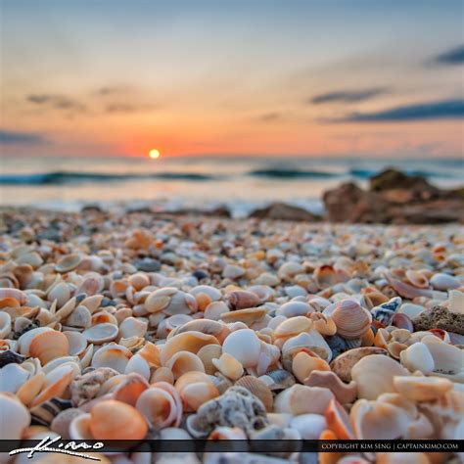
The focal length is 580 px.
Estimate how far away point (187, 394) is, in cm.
29.3
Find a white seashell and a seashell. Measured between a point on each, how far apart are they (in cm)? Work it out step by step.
White seashell: pixel (112, 357), depth ≈ 34.5 cm
Seashell: pixel (352, 359), depth ≈ 32.2 cm
Gap across the image ≈ 13.9 cm
Depth gap = 34.5 - 32.2 = 2.3 cm
Straight-line distance = √(gap across the image² + depth gap²) = √(13.9² + 2.3²) = 14.1 cm
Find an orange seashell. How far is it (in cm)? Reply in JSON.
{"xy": [116, 421], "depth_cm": 26.9}
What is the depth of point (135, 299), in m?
0.47
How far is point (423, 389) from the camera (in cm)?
27.9
